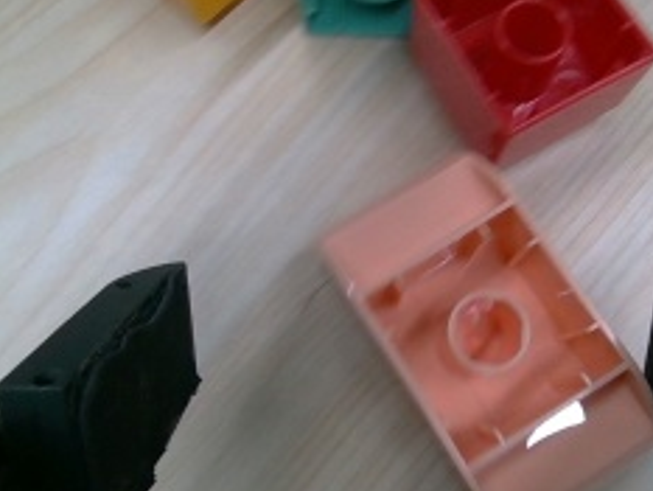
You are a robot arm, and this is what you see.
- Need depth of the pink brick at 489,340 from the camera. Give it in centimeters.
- 10.7 centimeters
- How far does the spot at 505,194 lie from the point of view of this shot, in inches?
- 4.0 inches
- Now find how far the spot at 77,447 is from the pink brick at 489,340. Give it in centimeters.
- 7.0 centimeters
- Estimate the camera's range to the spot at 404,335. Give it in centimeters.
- 10.9 centimeters
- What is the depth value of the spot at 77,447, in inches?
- 2.6 inches
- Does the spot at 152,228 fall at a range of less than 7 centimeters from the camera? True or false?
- False
